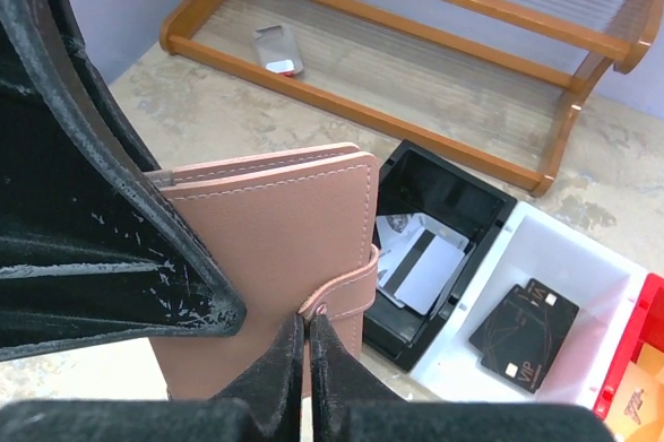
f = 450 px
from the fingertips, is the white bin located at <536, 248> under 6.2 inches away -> no
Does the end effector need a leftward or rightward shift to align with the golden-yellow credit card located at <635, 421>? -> right
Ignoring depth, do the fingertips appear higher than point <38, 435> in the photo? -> yes
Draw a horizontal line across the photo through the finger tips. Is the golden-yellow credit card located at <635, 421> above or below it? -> below
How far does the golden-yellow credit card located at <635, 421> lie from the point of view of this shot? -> around 15.4 inches
